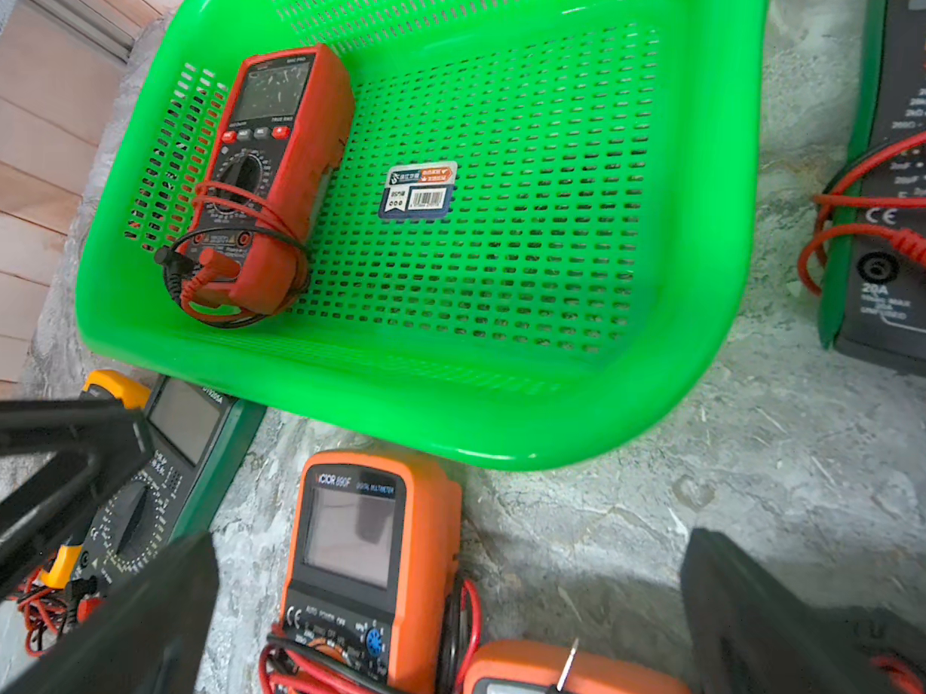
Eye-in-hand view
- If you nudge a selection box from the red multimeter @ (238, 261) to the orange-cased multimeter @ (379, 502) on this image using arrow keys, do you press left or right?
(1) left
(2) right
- 2
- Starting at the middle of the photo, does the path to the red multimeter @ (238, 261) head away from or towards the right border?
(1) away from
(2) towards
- 1
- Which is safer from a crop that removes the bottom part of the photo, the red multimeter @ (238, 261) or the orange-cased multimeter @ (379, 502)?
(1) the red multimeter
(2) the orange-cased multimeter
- 1
